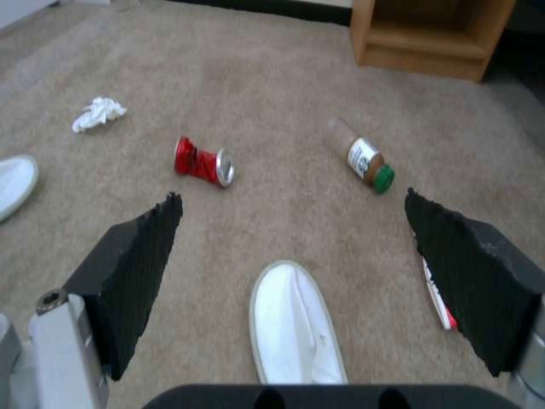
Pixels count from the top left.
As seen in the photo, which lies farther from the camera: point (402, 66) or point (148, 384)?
point (402, 66)
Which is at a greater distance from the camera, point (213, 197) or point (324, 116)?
point (324, 116)
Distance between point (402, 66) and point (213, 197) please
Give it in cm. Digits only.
73.8
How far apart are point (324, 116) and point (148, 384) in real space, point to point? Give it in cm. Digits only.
57.5
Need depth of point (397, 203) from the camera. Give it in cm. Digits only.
54.0
